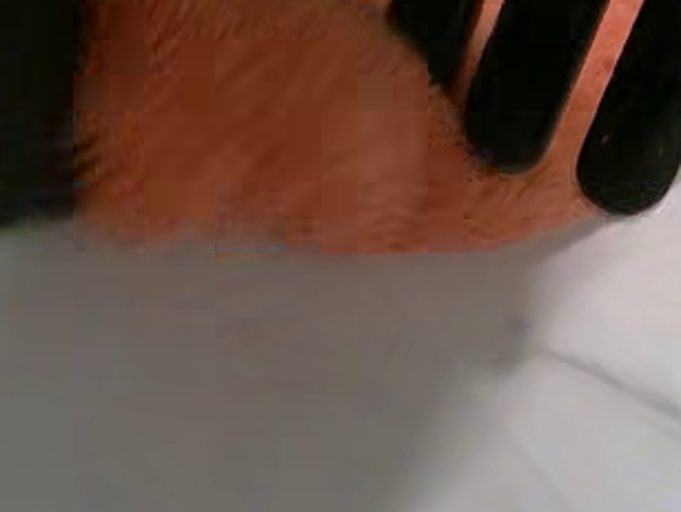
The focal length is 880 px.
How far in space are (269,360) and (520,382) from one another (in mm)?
47

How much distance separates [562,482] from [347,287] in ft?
0.148

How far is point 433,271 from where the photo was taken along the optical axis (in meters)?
0.157

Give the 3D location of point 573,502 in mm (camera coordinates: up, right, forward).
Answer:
(-37, 36, 135)

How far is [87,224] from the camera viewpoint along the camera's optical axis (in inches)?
4.81

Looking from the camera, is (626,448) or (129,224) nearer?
(129,224)

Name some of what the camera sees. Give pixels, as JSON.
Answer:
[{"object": "towel", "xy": [225, 60]}]

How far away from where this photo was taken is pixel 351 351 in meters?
0.133

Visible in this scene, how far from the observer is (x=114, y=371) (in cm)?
10.9

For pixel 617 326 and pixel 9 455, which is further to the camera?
pixel 617 326

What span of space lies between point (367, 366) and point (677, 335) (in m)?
0.085

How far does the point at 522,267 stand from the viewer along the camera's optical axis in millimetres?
172

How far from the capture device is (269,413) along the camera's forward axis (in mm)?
117

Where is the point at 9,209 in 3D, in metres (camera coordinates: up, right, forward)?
(0.006, -0.044, 0.116)

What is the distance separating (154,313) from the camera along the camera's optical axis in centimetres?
11.8

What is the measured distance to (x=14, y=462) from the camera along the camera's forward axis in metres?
0.095

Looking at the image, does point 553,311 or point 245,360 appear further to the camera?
point 553,311
